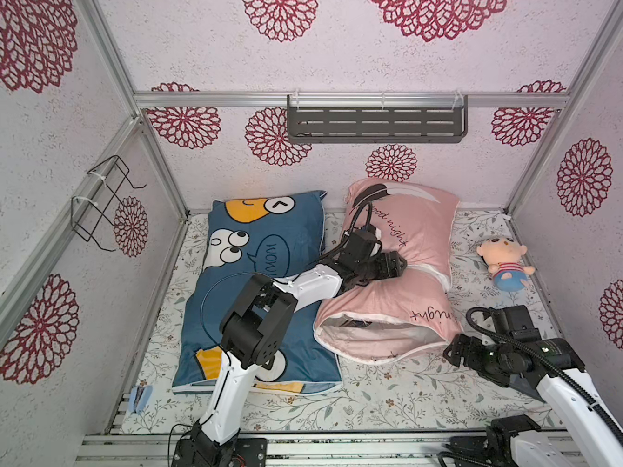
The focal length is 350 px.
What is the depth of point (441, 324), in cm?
78.9
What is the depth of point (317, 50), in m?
0.86
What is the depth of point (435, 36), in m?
0.84
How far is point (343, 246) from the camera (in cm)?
79.9
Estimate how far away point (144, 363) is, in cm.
89.5
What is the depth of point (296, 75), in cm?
91.7
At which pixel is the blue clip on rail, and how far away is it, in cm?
(140, 396), 82.1 cm
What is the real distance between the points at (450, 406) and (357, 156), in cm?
76.3
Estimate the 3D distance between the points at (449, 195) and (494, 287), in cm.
34.9
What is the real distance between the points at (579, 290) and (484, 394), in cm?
40.6
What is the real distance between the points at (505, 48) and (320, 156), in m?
0.58
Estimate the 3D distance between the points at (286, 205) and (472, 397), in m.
0.75
